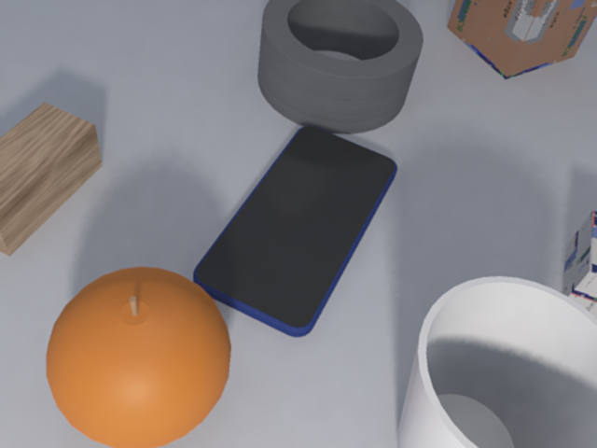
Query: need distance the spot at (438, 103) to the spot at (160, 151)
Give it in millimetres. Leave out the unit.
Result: 204
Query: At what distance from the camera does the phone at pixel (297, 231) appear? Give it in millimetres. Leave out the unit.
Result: 360
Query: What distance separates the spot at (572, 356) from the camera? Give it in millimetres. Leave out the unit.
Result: 263
